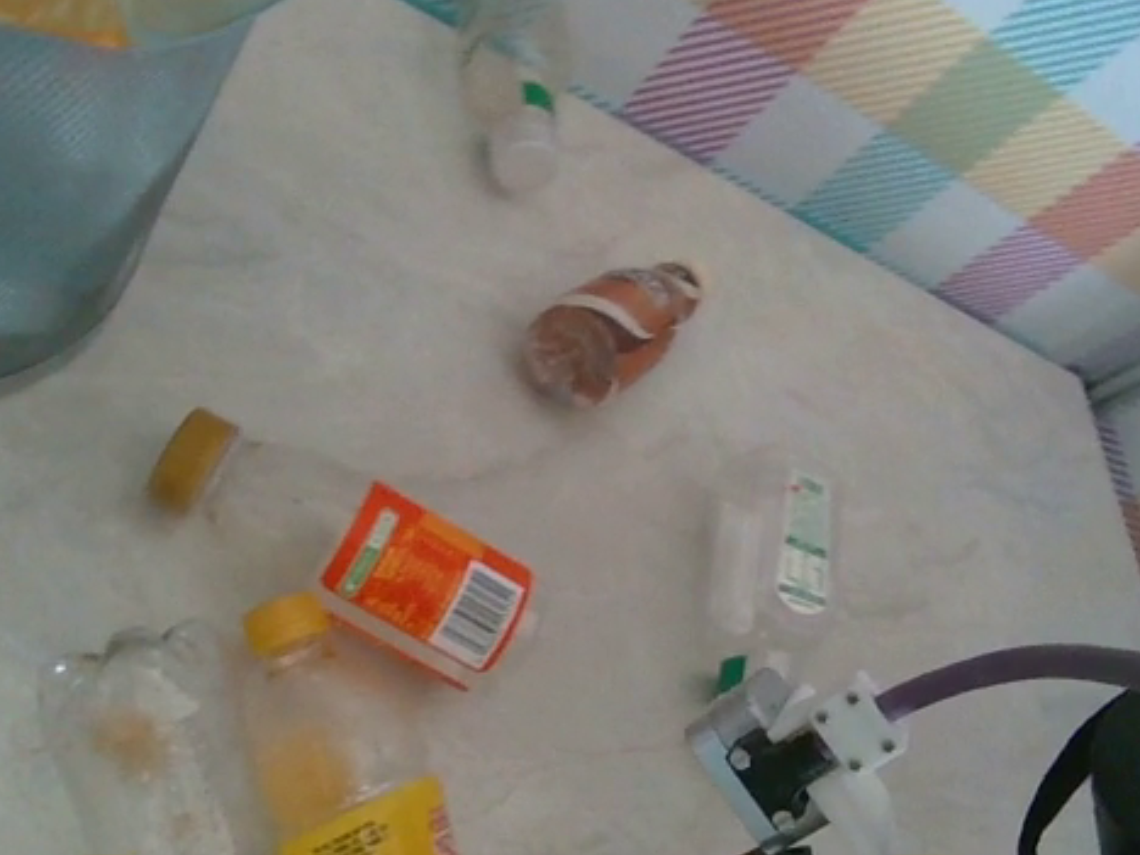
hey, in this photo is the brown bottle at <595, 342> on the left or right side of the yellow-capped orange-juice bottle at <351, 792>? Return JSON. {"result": "right"}
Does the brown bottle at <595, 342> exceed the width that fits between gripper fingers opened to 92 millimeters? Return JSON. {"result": false}
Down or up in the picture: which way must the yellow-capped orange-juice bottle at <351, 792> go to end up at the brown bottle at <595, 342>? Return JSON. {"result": "up"}
